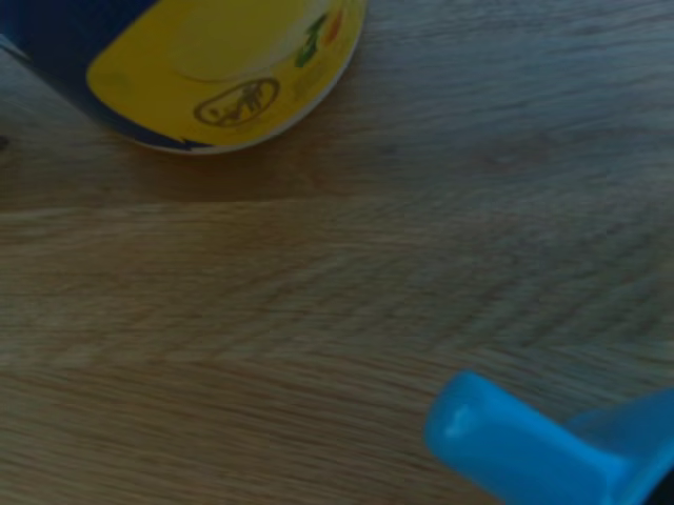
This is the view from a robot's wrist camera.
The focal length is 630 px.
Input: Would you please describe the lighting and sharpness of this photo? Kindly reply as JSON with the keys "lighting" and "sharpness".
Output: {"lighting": "dim", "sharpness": "somewhat soft and blurry"}
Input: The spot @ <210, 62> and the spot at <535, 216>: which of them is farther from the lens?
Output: spot at <535, 216>
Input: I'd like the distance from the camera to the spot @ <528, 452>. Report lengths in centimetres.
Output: 10.1
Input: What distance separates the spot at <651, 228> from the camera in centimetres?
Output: 19.7
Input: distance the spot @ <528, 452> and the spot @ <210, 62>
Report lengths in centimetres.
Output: 10.0
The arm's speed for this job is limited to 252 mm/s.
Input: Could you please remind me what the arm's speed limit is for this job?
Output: The arm's speed limit for this job is 252 mm/s.
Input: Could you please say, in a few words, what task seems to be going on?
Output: Possibly handling items on a wooden surface.
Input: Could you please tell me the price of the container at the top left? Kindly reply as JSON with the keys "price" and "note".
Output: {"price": null, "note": "I'm sorry, but the price can't be told from this photo."}
